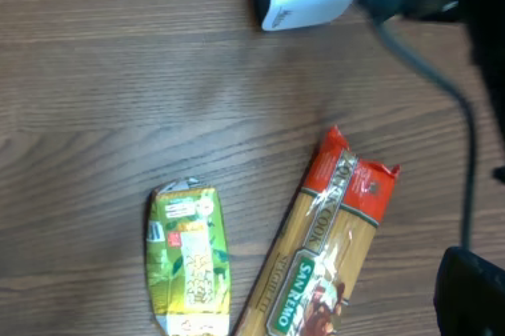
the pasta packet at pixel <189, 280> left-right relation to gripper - Left.
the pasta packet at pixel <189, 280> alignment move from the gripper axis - Left: 1.3 cm / down: 21.5 cm.
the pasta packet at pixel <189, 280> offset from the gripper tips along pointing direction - 19.9 cm.
